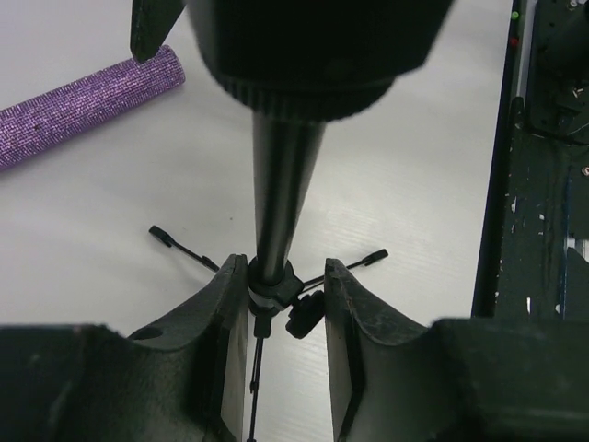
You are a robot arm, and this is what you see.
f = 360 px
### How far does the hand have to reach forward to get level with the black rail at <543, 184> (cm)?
17.4 cm

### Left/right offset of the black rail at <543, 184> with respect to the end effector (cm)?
25.2 cm to the right

